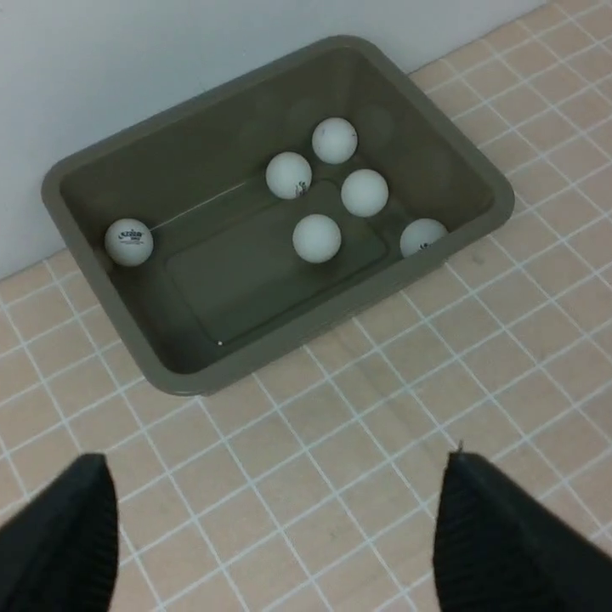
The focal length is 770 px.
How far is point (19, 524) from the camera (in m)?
0.092
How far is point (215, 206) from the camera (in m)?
0.683
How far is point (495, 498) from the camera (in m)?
0.099
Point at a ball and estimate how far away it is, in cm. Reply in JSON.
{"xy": [318, 239], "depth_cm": 62.3}
